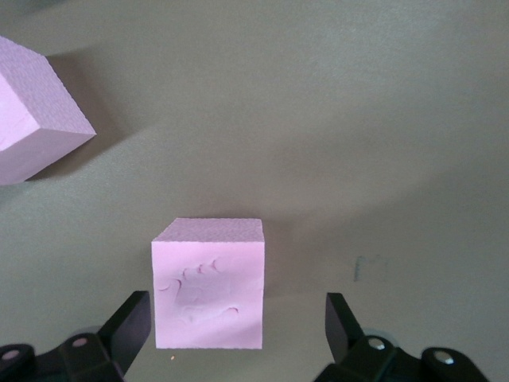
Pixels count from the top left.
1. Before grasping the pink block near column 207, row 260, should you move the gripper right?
no
